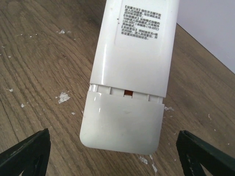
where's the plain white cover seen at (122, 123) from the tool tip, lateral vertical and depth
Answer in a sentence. The gripper-frame move from the fingertips to the plain white cover seen at (122, 123) is 0.2 centimeters to the right, 1.2 centimeters up and 0.2 centimeters forward.
